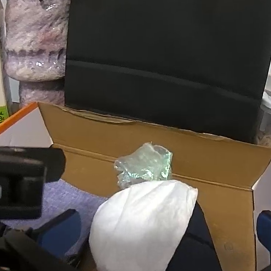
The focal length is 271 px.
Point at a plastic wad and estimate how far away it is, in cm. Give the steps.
Pixel: (143, 164)
Edge pixels: (115, 170), (172, 158)
Size in pixels = √((172 - 115)² + (170 - 158)²) = 58 px
Physical size ≈ 6.3 cm
Distance from the camera = focal length · physical size / size in pixels = 271 · 6.3 / 58 = 29.4 cm
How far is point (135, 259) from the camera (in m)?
0.176
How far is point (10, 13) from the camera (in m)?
0.288
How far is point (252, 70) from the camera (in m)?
0.267
